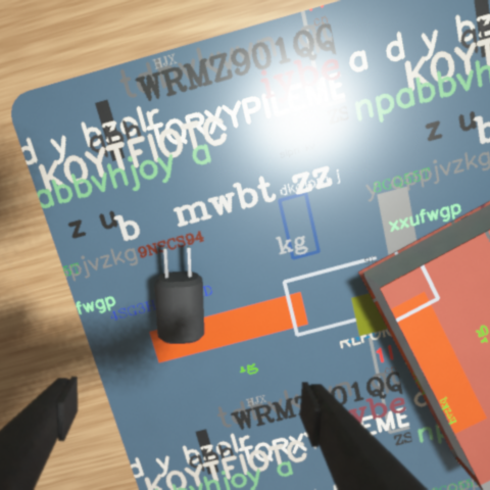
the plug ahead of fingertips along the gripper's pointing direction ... 114 millimeters
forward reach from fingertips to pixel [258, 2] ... 137 millimeters
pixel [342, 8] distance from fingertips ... 213 millimeters
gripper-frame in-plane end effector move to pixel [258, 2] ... Right: 34 millimeters and up: 145 millimeters
